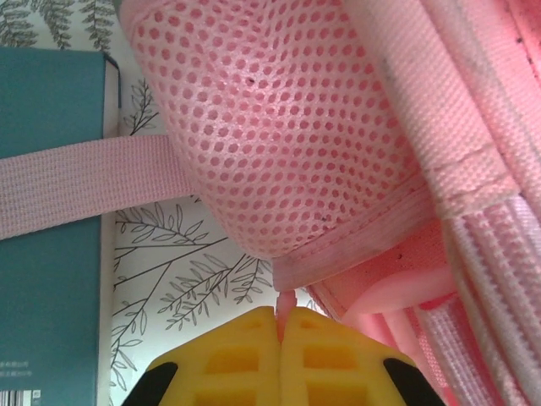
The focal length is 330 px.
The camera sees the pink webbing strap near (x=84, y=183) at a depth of 10.2 cm.
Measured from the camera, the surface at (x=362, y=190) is 7.3 cm away.
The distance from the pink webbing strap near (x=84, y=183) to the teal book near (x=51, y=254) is 2.7 cm.
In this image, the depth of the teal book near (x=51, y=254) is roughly 10.7 cm.
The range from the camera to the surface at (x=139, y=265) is 12.2 cm.
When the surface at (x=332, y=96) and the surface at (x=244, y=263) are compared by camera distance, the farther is the surface at (x=244, y=263).
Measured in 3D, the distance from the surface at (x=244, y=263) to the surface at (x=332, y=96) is 7.4 cm.
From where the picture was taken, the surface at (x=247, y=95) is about 7.1 cm away.
